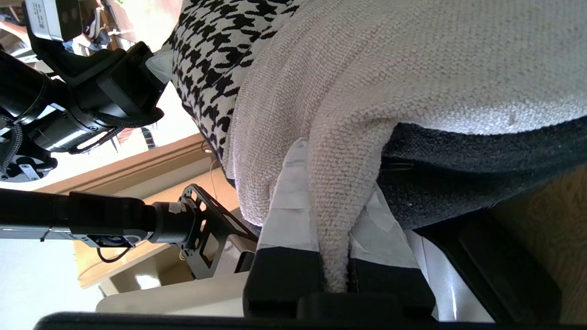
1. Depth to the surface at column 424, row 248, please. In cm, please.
38.7 cm or so.
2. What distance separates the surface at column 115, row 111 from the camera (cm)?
Looks like 29.1 cm.
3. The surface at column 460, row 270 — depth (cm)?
36.4 cm.
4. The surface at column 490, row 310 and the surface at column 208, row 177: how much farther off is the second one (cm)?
by 140.1 cm
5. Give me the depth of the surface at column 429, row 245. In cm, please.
37.8 cm from the camera.
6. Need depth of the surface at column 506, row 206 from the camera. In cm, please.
53.7 cm or so.
